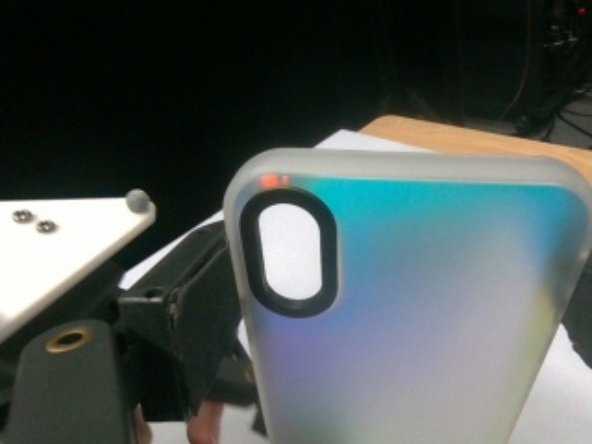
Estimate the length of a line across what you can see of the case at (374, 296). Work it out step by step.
Actual size ≈ 6.7 cm
Edges: (239, 296), (570, 296)
Size in pixels = 570 - 239 = 331 px
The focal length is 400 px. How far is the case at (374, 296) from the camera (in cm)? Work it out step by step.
Depth = focal length × actual size / size in pixels = 400 × 6.7 / 331 = 8.1 cm
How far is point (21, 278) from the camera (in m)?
0.098
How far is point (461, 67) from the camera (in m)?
1.466
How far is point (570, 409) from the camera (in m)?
0.248
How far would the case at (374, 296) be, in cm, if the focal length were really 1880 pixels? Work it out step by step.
Depth = focal length × actual size / size in pixels = 1880 × 6.7 / 331 = 38.1 cm
